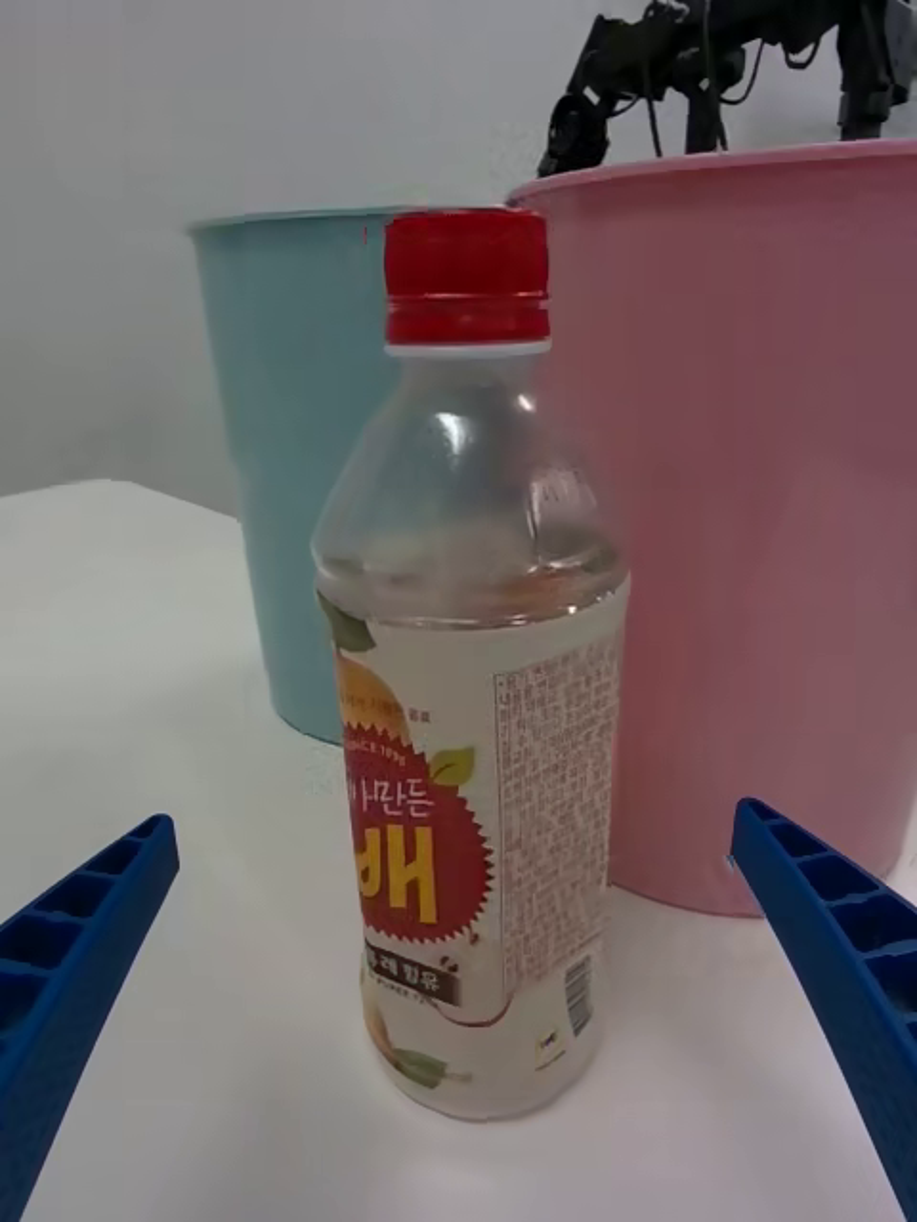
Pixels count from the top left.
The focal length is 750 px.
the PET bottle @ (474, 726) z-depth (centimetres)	14.3
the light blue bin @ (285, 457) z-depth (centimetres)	29.4
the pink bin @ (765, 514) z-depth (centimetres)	19.0
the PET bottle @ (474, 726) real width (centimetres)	5.9
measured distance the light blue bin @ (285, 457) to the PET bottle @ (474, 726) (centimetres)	18.6
